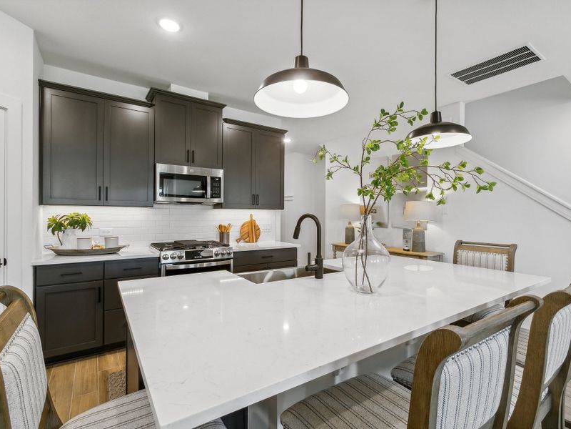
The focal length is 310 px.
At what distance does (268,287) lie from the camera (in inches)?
59.1

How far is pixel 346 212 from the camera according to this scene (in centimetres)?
503

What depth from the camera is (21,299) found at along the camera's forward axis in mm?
956

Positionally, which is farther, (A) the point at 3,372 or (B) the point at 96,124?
(B) the point at 96,124

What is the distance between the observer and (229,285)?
5.10 feet

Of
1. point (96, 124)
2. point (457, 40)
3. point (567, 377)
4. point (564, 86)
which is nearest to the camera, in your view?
point (567, 377)

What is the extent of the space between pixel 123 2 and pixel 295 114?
61.1 inches

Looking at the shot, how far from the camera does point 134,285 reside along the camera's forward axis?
157cm

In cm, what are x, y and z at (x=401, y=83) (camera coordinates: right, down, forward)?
(125, -141, 326)

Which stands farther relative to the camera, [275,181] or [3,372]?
[275,181]

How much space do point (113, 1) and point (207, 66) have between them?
0.98 m

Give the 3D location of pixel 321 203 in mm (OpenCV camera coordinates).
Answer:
(840, -256, 7042)

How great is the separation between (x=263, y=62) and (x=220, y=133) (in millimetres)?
1049

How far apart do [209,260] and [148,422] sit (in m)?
2.24

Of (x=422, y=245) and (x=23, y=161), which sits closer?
(x=23, y=161)

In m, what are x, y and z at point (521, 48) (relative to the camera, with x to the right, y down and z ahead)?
(1.98, -1.39, 2.50)

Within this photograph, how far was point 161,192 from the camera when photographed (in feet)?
10.6

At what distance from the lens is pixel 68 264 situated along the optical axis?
258 cm

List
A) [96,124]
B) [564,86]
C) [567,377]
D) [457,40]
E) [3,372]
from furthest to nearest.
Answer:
[564,86], [96,124], [457,40], [567,377], [3,372]

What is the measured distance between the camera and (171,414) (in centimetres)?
56

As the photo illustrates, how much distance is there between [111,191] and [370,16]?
9.04 ft

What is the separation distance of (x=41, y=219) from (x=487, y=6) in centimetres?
400

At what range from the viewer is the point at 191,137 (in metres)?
3.45
